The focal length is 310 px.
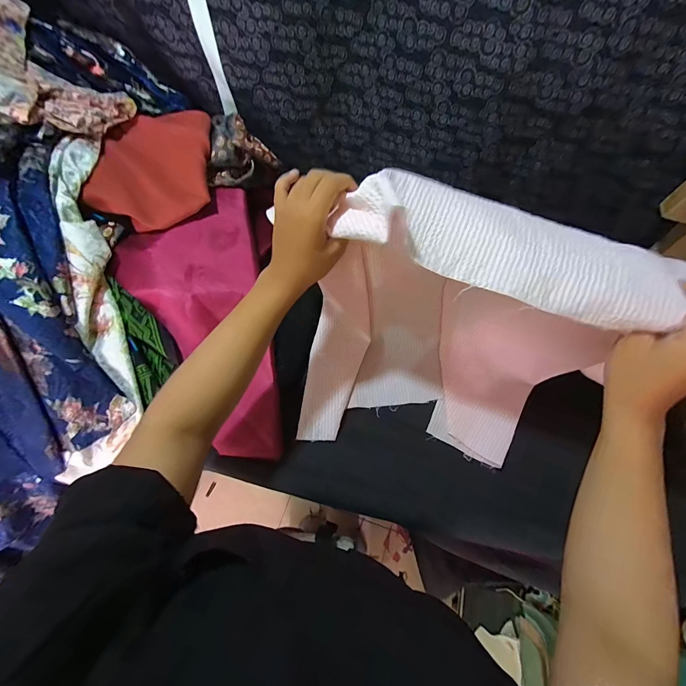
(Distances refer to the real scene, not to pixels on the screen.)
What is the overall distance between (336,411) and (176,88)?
768 mm

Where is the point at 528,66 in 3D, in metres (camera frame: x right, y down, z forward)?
(0.284, -0.424, 0.479)

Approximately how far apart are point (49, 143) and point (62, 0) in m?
0.514

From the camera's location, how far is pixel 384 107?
593 mm

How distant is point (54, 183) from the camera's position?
430mm

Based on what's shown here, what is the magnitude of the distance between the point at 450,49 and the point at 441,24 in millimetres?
34

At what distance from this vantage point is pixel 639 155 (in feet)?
1.781

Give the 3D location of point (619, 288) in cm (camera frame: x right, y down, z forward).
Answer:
(23.6, -4.7, 26.7)

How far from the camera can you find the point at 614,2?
40.9 cm

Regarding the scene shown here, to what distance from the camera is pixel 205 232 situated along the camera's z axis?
20.76 inches

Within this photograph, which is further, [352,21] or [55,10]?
[55,10]

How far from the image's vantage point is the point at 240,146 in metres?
0.575

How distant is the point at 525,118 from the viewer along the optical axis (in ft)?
1.767

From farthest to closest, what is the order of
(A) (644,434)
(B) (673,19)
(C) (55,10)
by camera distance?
(C) (55,10) > (B) (673,19) > (A) (644,434)

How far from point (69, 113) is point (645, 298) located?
74.7cm

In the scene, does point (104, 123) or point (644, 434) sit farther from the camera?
point (104, 123)

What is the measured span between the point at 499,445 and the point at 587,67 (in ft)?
1.898

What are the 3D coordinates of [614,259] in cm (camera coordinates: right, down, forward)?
(24.1, -7.5, 27.7)

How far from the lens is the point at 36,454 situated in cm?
43.0

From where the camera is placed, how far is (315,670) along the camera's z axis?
0.186m

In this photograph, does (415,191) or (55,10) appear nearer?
(415,191)

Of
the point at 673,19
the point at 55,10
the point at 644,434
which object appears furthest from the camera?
the point at 55,10

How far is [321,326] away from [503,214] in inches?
11.95
